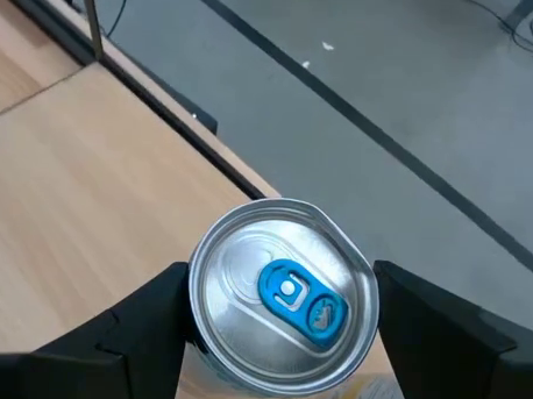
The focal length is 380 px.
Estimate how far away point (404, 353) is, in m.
0.087
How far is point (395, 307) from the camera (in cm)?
9.1
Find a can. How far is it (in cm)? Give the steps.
Location: (283, 284)
Edges: (279, 396), (288, 199)
Apparent size = sqrt((288 - 279)^2 + (396 - 199)^2) = 197 px
Physical size: about 5.4 cm
Distance from the camera = focal length * physical size / apparent size = 380 * 5.4 / 197 = 10.4 cm
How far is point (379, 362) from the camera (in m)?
0.247
